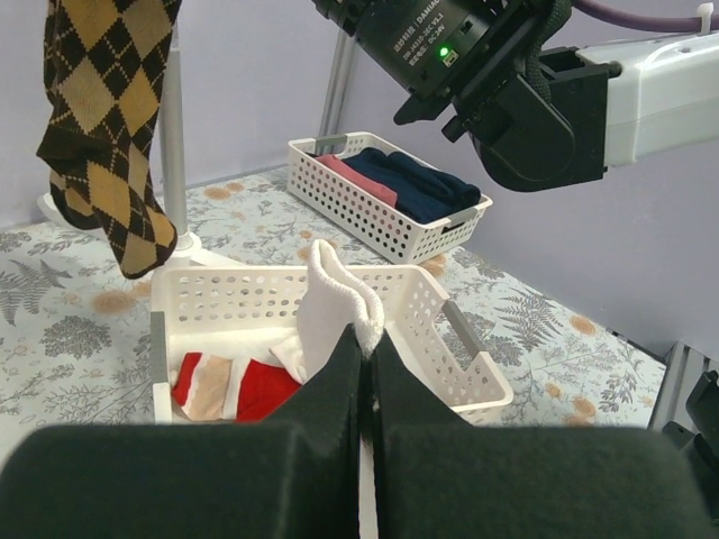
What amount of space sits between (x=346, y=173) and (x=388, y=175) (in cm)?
11.0

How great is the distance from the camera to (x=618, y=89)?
235mm

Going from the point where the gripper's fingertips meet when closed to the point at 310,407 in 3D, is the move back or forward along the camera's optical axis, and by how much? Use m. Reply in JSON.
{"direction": "back", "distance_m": 0.062}

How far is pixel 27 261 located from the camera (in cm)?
55.0

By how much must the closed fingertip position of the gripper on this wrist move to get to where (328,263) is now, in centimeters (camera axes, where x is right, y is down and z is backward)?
(-1.4, -2.2, -1.7)

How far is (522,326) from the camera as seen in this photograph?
669mm

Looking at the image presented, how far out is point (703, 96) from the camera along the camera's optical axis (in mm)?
243

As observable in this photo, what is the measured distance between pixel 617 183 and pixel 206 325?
24.29 inches

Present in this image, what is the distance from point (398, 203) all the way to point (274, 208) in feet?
0.656

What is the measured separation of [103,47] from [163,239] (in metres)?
0.163

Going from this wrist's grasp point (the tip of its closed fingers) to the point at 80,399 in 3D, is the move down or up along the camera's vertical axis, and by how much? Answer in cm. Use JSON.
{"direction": "down", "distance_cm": 9.3}

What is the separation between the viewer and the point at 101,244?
603 millimetres

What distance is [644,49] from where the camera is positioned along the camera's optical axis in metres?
0.245

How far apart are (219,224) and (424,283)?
0.322 meters

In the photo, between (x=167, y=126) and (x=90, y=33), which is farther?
(x=167, y=126)

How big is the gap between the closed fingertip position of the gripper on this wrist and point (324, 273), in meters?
0.026

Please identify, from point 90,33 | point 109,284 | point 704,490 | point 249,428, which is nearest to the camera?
point 249,428

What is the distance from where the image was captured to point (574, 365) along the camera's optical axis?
0.623m

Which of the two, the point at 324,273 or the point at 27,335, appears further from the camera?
the point at 27,335

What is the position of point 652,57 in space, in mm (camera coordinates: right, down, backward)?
(147, -107, -236)

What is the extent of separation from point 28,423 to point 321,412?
418 millimetres

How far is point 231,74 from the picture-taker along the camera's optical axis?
75.5cm

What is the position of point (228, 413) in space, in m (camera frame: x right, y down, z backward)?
(-0.116, 0.128, -0.430)

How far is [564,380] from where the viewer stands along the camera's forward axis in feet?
1.944

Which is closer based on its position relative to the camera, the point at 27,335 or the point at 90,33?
the point at 90,33

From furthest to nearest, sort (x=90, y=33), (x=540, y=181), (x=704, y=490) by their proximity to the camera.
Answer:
(x=704, y=490), (x=90, y=33), (x=540, y=181)

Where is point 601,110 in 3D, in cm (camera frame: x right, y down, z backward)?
(12.2, -8.0, -23.8)
